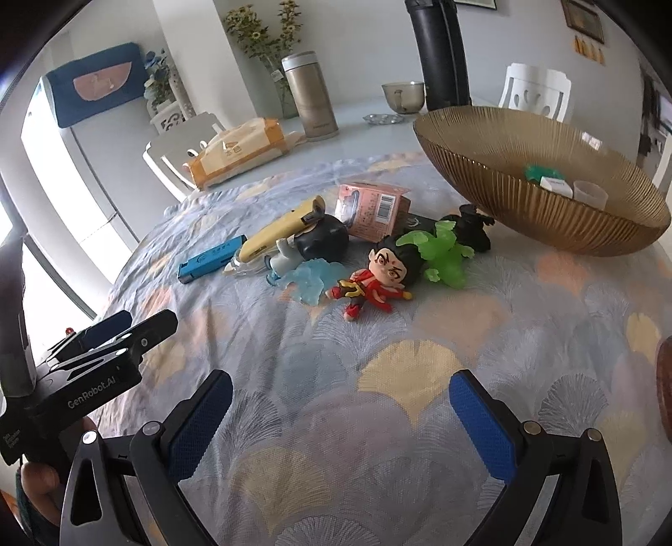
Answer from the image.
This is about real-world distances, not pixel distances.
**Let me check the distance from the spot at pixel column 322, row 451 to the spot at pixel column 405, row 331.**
0.082m

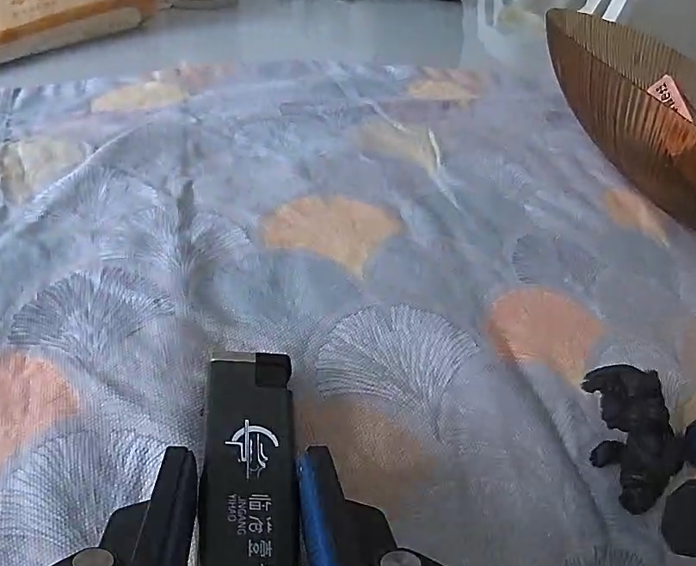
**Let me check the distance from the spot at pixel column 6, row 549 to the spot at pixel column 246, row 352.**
0.085m

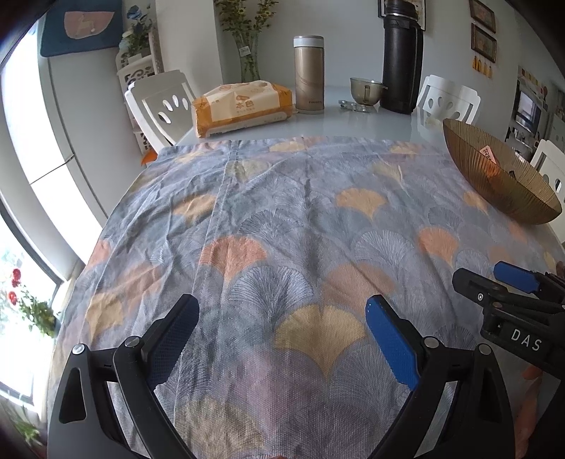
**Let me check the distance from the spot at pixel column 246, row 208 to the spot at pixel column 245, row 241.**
0.043m

